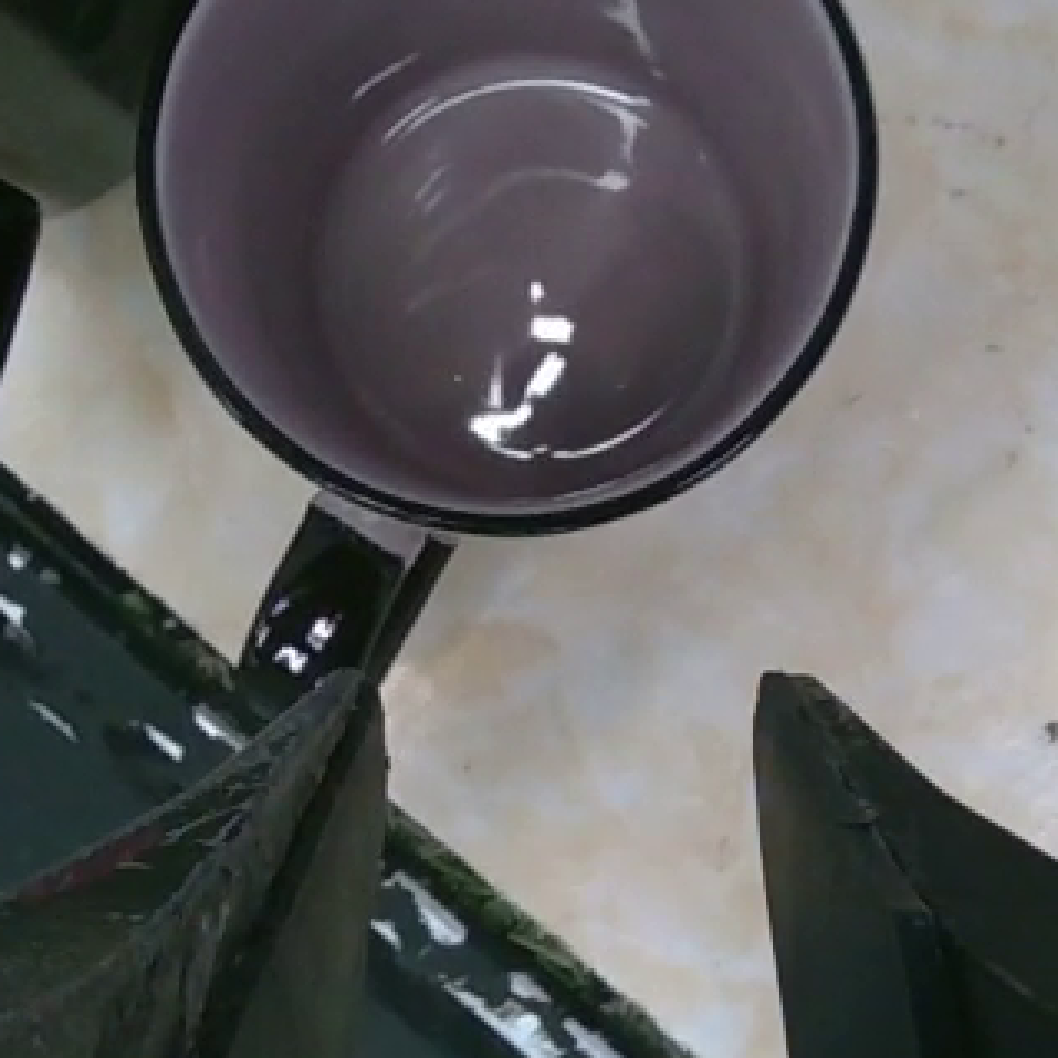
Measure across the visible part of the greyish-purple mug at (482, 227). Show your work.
True size: about 8.8 cm
Opposite edges: (163, 300), (874, 138)
Size in the image = sqrt((874 - 163)^2 + (300 - 138)^2) = 729 px
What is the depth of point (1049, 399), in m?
0.260
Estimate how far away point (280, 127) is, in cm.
20.6
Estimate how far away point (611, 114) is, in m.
0.250
